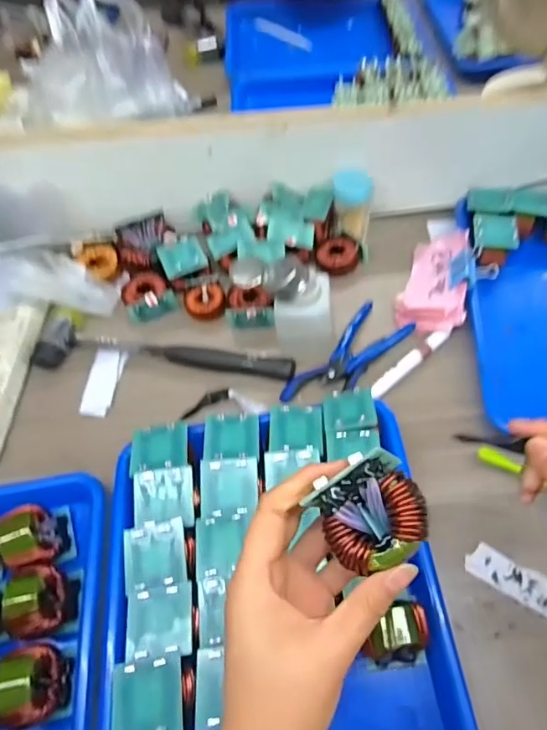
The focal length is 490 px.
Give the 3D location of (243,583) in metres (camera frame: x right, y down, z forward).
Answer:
(-0.011, 0.095, 0.213)

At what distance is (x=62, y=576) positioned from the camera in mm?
415

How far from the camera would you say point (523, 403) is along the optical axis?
20.48 inches

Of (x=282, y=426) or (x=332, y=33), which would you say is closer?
(x=282, y=426)

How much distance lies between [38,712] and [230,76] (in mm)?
822

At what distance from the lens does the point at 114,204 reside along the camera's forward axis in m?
0.61

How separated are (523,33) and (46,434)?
0.73m

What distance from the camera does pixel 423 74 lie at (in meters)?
0.71

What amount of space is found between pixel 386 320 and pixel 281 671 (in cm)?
43.0

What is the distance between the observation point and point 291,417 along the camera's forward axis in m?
0.42

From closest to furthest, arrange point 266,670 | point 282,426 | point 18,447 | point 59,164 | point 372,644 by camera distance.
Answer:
point 266,670, point 372,644, point 282,426, point 18,447, point 59,164

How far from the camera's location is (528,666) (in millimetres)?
338

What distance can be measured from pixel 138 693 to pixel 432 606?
20.9 centimetres

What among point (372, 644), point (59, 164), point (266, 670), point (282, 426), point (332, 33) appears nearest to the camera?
point (266, 670)

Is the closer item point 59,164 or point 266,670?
point 266,670

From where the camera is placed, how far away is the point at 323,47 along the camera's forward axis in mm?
909

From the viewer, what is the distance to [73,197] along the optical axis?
1.959 ft

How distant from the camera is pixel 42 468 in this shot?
511 millimetres

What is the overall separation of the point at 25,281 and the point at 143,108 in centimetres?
27.5

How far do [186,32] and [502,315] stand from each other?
2.628ft

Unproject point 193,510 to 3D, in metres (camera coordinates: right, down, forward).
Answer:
(-0.059, 0.117, 0.400)

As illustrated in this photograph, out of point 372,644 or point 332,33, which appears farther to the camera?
point 332,33

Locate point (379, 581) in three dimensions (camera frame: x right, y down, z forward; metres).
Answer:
(0.048, 0.096, 0.206)
